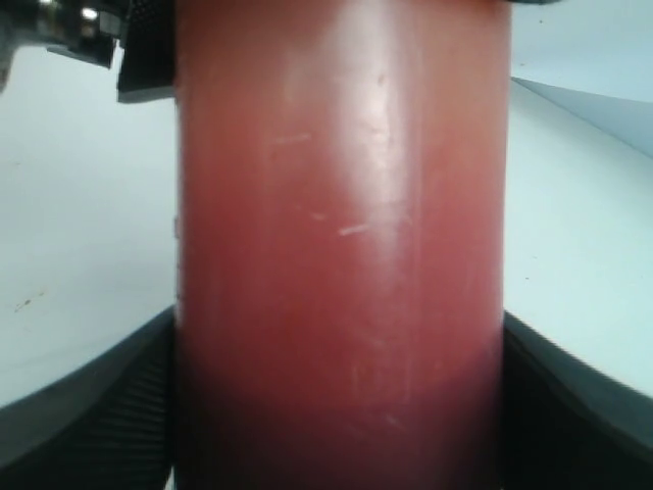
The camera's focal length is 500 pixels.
does the bottle near [342, 235] fall within 1 inch of gripper tips
(yes/no)
Answer: no
